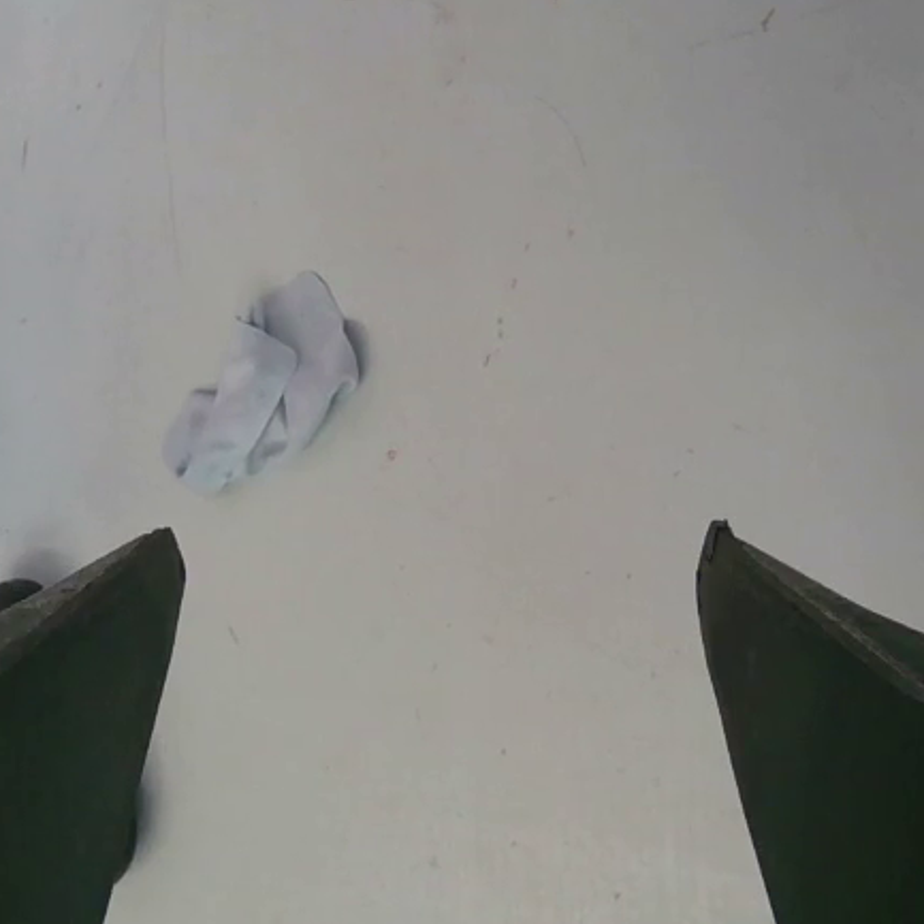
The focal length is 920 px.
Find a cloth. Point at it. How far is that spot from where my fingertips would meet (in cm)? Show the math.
Where the fingertips would meet: at (435, 553), depth ≈ 14.9 cm
Cloth: at (246, 425), depth ≈ 40.5 cm
Ahead = object depth - fingertip depth = 40.5 - 14.9 = 25.6 cm
Right of the fingertips ≈ -8.6 cm
Down from the fingertips ≈ -2.7 cm
Straight-line distance = √(ahead² + right² + down²) = √(25.6² + (-8.6)² + (-2.7)²) = 27.1 cm
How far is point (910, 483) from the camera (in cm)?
28.3
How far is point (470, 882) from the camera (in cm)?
34.7
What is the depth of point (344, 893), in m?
0.375
